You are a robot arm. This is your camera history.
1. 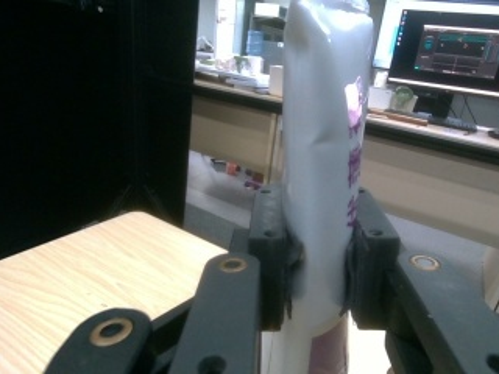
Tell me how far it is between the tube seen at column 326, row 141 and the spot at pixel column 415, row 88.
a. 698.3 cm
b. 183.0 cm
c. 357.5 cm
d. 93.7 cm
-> b.
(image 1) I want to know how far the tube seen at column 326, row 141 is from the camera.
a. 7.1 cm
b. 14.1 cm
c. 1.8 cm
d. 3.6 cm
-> a.
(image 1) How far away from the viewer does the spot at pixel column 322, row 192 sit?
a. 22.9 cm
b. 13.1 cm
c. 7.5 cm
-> c.
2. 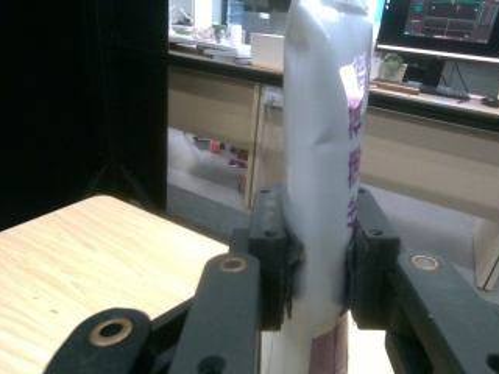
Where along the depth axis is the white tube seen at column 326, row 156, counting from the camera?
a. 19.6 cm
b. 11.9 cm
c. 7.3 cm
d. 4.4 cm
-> c.
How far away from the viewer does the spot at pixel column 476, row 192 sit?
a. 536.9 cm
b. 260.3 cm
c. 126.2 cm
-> c.
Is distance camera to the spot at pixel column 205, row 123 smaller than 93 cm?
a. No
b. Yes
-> a.
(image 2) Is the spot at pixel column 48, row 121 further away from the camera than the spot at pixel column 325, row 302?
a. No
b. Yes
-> b.
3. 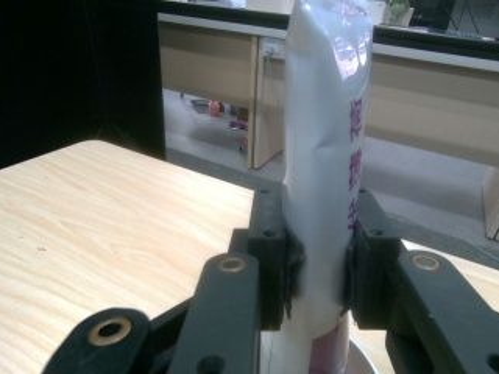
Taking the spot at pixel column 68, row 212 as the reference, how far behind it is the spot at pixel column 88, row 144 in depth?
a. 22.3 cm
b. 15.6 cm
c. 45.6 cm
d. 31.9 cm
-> b.
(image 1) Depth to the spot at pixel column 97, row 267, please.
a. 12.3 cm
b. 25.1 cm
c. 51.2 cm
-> c.
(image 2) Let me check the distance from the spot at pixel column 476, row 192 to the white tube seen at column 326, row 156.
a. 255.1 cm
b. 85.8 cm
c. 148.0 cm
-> c.
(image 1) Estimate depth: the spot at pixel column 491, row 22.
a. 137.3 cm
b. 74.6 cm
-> a.
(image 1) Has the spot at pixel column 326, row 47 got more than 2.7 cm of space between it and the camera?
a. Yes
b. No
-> a.
